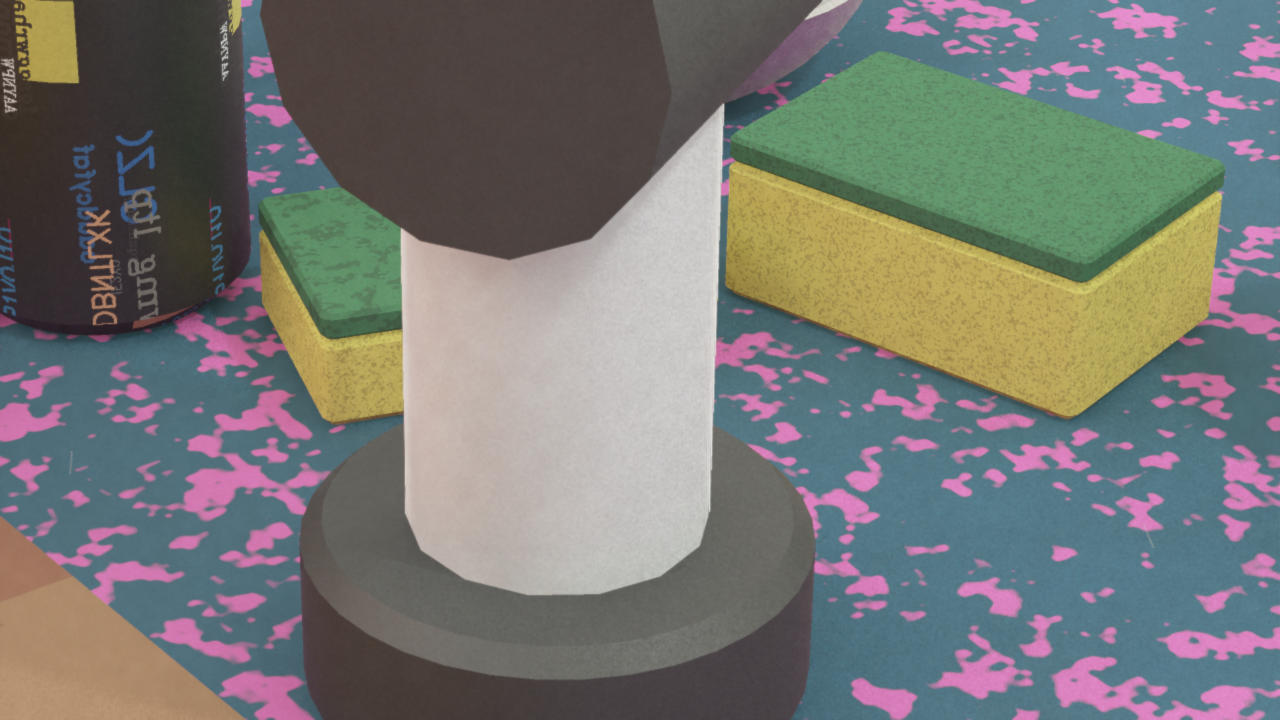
Where along the depth axis is the sponge located at <973, 230>, counting from the camera, in cm? Answer in a sentence.
It's roughly 70.3cm from the lens.
Quick sanity check: the spot at <710, 321> more than 45cm out from the camera?
yes
If I'm looking through this camera, how far away is the spot at <723, 24>, in cm? Tell me briefly.
53.2cm.
Depth to the spot at <1201, 219>, please. In cm, please. Tell me briefly.
About 72.6cm from the camera.
Is it the spot at <420, 611> or the spot at <1274, 219> that's closer to the camera? Answer in a sentence.
The closer one is the spot at <420, 611>.
